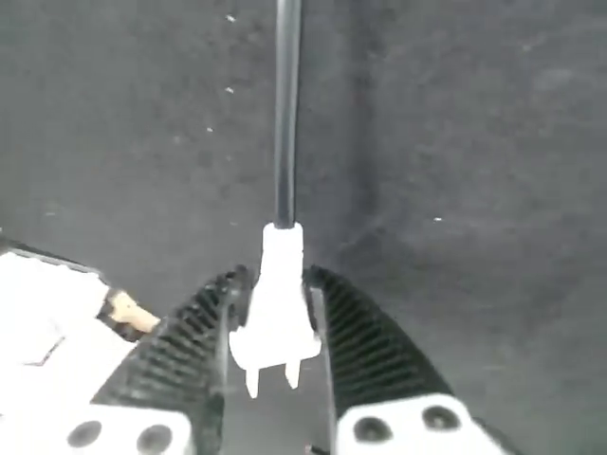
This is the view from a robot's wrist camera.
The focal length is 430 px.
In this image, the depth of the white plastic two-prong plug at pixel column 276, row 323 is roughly 4.7 inches.
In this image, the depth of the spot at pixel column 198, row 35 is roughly 4.6 inches.
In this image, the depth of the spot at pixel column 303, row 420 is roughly 8.7 inches.
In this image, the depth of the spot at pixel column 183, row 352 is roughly 3.7 inches.
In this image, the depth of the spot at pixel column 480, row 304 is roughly 5.8 inches.
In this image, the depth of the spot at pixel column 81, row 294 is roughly 7.9 inches.
